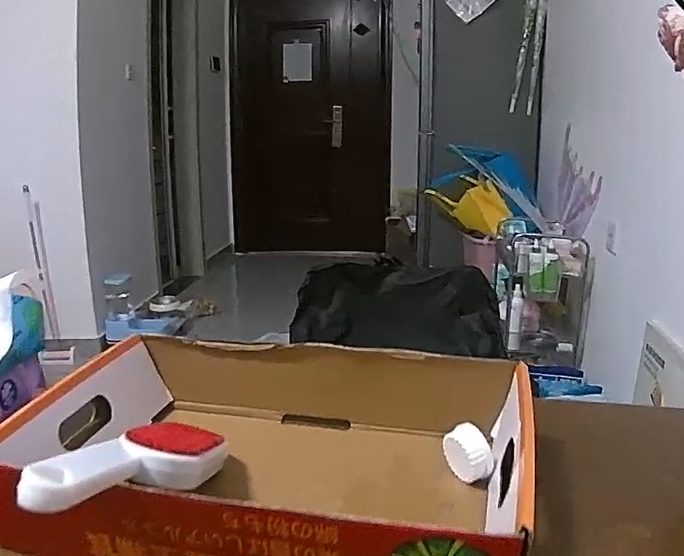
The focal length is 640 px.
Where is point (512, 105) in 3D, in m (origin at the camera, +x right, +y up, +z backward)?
(0.754, 0.823, -2.799)

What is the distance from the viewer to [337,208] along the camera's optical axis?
4701 mm

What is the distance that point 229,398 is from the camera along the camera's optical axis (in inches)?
20.70

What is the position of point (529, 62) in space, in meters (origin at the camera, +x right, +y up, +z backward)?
(0.822, 1.026, -2.731)

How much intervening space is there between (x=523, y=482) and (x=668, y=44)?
0.368 meters

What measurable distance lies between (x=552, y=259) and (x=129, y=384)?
4.951ft

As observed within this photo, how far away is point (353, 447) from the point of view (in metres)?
0.472

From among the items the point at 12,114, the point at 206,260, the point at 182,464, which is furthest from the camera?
the point at 206,260

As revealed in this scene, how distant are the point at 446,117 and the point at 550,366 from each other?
1.376 metres

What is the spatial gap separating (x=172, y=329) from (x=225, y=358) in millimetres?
2433

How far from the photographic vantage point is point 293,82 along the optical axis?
450.8 centimetres

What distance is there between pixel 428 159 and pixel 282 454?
2.559 m

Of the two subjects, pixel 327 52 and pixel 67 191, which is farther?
pixel 327 52

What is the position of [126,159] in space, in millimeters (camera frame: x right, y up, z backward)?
(-1062, 639, -3063)

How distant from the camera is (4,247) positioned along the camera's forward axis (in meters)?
2.651

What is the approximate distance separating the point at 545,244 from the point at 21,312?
1.612 meters

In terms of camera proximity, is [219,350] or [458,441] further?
[219,350]

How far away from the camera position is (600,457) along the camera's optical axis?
1.499ft

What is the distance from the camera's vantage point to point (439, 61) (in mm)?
2784

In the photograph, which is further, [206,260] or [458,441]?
[206,260]

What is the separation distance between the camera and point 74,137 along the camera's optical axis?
2541 mm

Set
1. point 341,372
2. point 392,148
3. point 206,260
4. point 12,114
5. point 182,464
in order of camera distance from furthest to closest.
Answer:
point 392,148 → point 206,260 → point 12,114 → point 341,372 → point 182,464

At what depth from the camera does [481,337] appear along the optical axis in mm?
1459
